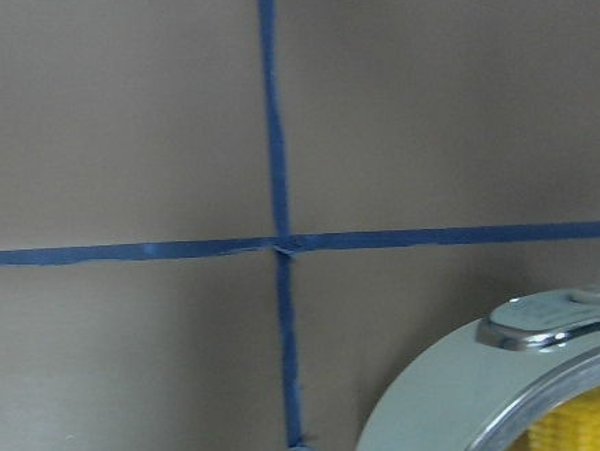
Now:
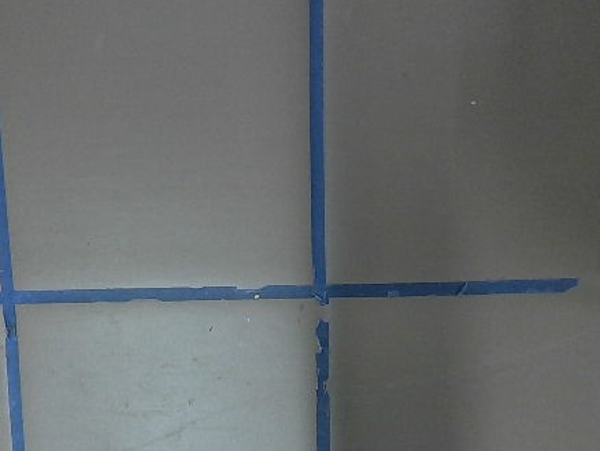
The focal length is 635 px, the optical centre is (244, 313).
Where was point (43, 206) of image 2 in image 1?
out of view
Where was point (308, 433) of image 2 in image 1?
out of view
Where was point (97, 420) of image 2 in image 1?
out of view
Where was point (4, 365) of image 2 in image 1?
out of view
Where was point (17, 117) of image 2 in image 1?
out of view
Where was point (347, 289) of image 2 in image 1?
out of view
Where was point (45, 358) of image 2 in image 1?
out of view
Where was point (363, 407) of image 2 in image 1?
out of view
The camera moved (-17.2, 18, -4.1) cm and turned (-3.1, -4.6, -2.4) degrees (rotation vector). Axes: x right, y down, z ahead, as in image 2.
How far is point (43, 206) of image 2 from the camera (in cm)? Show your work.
Match in image 1: out of view, so can't triangulate
Depth ≈ 47.7 cm
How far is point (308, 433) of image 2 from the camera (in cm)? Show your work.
Match in image 1: out of view, so can't triangulate
Depth ≈ 48.6 cm
